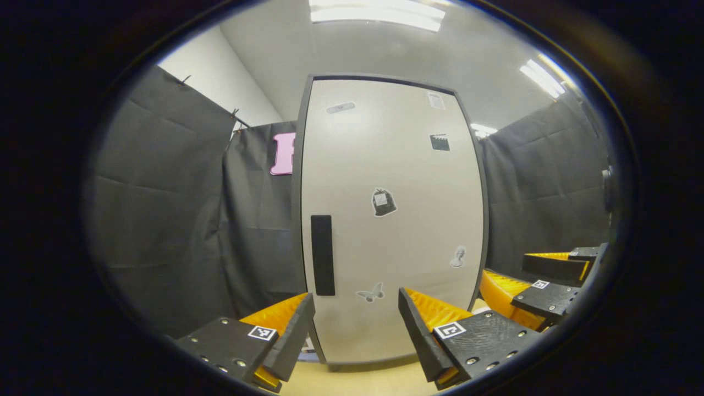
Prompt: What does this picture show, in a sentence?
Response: A pale door with a dark frame and several stickers stands in front of your gripper, with dark fabric hung on both sides.

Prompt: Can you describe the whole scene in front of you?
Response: A pale, dark-framed door with a black vertical strip and scattered stickers fills the middle of the view. Dark cloth hangs to the left and right, with a pink object partly visible behind the door's left edge. Black and orange gripper fingers with square markers reach in from the bottom, and more black and orange parts show at the right.

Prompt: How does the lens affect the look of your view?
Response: It gives a curved fisheye view with black, vignetted edges.

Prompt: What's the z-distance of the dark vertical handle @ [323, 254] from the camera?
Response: about 0.289 meters

